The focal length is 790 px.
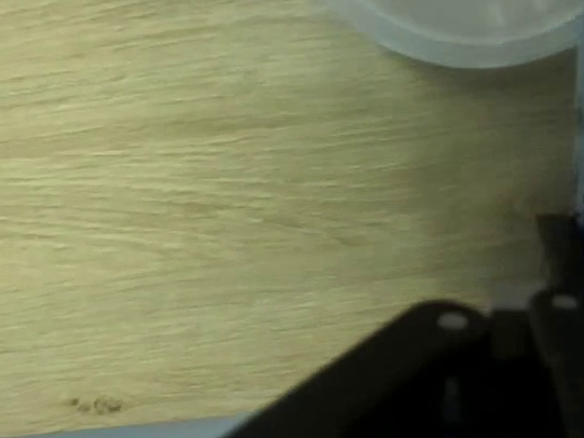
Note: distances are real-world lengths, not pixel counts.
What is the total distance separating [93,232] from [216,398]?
105 mm

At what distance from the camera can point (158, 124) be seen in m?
0.343

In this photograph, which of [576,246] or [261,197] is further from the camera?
[261,197]

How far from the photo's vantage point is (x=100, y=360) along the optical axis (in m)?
0.413

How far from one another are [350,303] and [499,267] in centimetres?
7.2

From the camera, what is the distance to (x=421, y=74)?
0.311 meters

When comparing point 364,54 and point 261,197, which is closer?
point 364,54

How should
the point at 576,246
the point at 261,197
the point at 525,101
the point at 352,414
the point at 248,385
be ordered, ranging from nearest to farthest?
the point at 352,414 < the point at 576,246 < the point at 525,101 < the point at 261,197 < the point at 248,385

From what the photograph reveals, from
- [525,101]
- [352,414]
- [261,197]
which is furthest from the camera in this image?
[261,197]

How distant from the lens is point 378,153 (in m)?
0.332

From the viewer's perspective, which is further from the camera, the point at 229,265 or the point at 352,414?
the point at 229,265

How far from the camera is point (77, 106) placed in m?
0.346

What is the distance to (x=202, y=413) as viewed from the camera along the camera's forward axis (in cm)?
42.0

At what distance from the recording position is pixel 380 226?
349 millimetres

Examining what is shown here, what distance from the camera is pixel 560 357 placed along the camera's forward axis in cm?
10.1

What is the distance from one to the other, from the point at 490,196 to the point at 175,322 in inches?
6.38

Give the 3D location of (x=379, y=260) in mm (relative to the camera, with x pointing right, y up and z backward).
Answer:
(40, -19, -358)

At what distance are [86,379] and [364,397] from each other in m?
0.341

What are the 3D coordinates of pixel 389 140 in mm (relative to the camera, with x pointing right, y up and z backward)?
(40, 33, -329)

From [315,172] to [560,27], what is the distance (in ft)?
0.454

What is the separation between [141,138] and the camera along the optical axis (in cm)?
34.8

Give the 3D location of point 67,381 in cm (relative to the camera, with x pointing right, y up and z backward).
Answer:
(-10.7, -8.0, -42.3)

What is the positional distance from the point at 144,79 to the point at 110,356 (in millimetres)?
147
